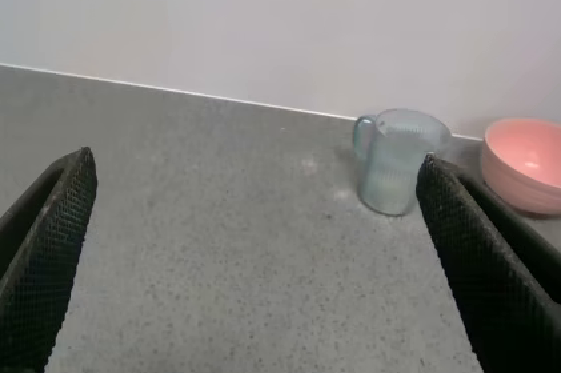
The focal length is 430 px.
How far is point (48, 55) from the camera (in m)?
0.782
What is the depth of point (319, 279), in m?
0.457
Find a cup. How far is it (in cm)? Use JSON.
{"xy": [400, 133], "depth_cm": 50.8}
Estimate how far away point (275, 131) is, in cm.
66.9
